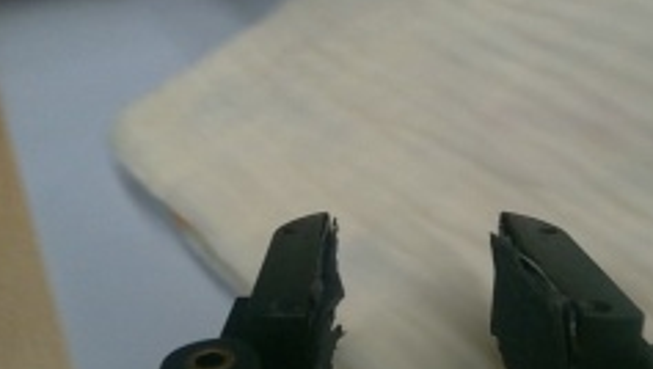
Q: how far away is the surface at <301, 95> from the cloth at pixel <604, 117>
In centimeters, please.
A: My estimate is 8 cm.
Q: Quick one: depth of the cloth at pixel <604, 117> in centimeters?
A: I'd estimate 15 cm.
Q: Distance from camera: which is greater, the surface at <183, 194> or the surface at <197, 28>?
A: The surface at <197, 28> is the more distant one.
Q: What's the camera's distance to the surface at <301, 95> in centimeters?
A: 17 cm, roughly.
